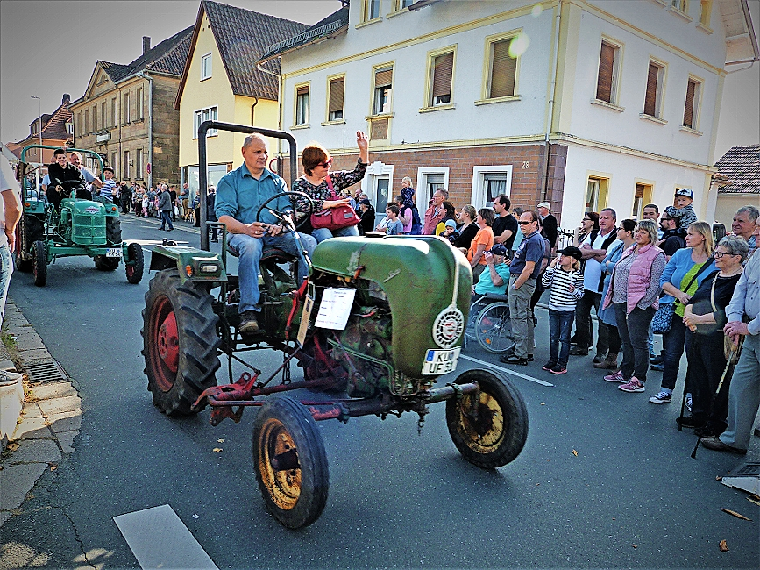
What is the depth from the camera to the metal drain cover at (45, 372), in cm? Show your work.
Edge pixels: (26, 374), (63, 370)
Actual size across the line of sight ≈ 32.4 cm
Size in pixels = √((63 − 26)² + (374 − 370)²) = 37 px
Focal length ≈ 570 px
Depth = focal length × actual size ÷ size in pixels = 570 × 32.4 ÷ 37 = 499.1 cm
